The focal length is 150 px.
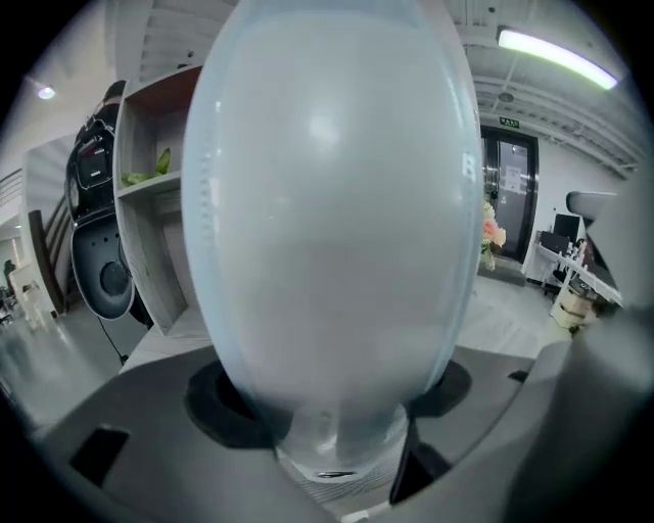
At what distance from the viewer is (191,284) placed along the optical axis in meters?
0.349

